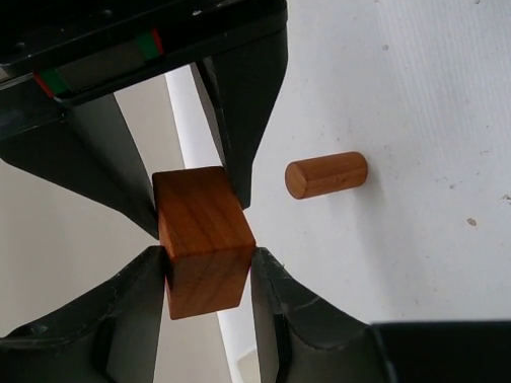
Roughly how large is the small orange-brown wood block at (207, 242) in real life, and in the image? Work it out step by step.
Real span ≈ 5.6 cm
Endpoints: (198, 169), (216, 310)
Apparent span = √((216 - 198)² + (310 - 169)²) = 142 px
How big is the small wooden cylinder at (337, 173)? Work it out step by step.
Real span ≈ 6.4 cm
Endpoints: (286, 182), (367, 168)
Apparent span = √((367 - 286)² + (182 - 168)²) = 82 px
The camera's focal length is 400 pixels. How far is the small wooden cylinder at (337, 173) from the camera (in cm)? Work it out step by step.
Distance = focal length · real span / apparent span = 400 · 6.4 / 82 = 31.2 cm
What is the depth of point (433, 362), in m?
0.031
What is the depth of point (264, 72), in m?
0.107
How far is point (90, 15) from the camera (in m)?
0.085
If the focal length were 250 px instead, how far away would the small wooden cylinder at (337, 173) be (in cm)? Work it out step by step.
Distance = focal length · real span / apparent span = 250 · 6.4 / 82 = 19.5 cm
